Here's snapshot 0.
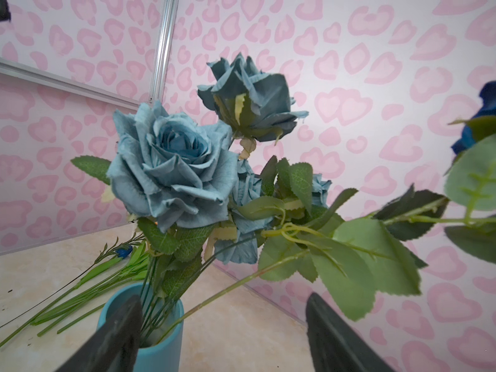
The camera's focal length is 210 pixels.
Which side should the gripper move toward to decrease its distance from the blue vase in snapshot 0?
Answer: left
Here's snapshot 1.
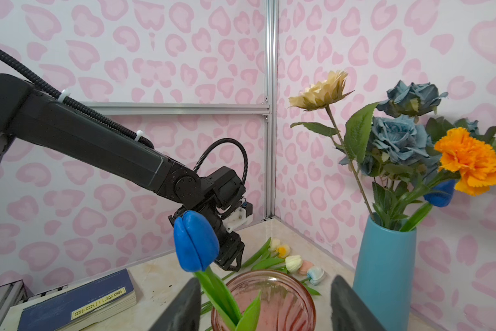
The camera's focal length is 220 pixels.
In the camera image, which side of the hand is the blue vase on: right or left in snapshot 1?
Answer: right
